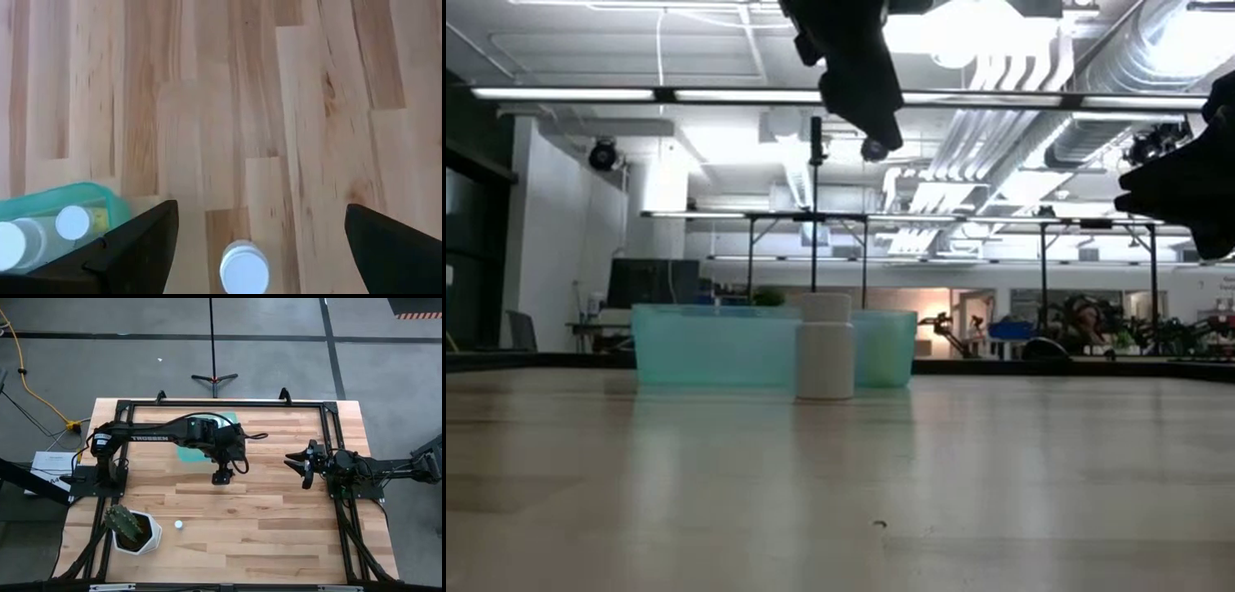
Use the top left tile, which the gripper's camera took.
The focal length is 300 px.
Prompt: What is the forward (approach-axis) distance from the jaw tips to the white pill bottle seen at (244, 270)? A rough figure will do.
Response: 9 cm

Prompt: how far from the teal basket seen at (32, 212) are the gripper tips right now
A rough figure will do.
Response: 22 cm

